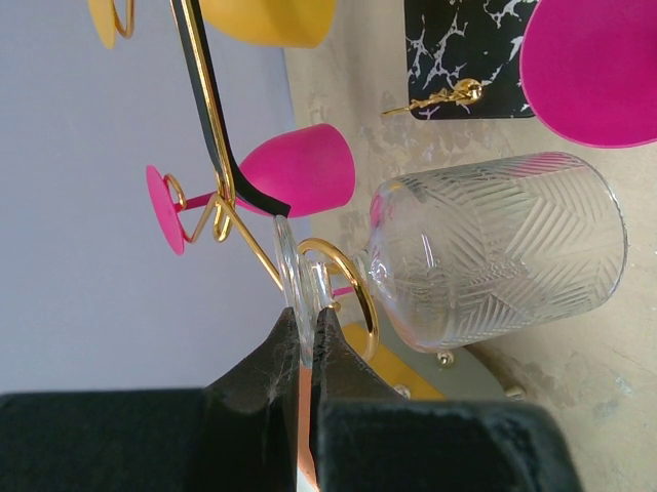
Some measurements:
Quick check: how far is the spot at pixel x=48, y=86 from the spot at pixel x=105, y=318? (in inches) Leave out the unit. 11.0
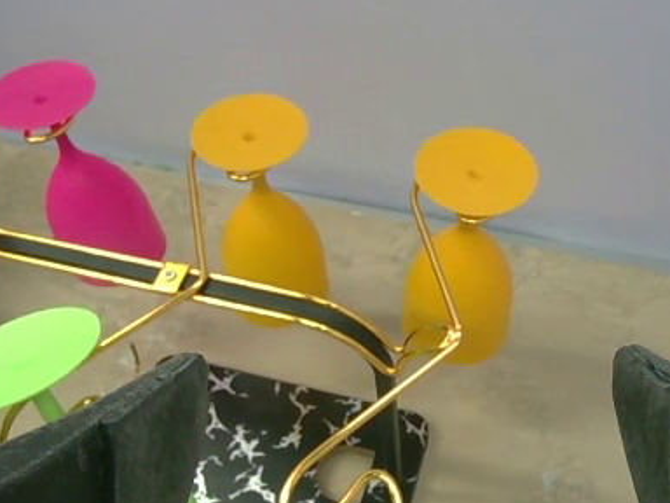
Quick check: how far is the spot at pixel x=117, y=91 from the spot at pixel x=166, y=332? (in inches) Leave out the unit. 11.1
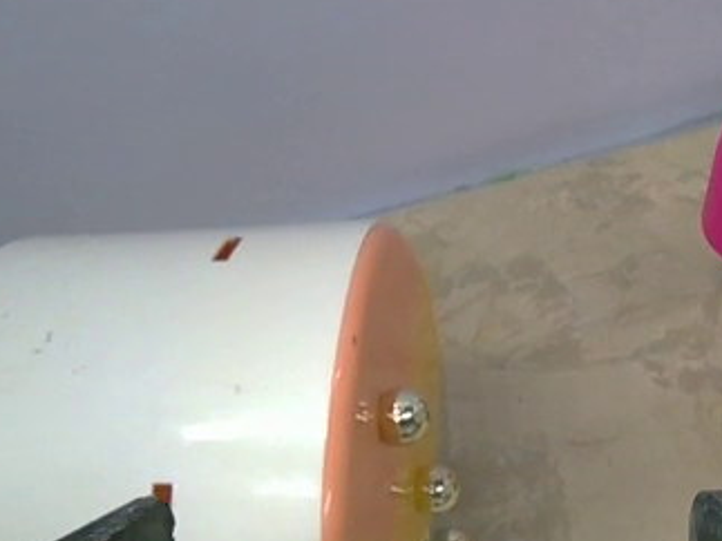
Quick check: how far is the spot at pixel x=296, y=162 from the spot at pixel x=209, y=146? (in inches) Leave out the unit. 2.5
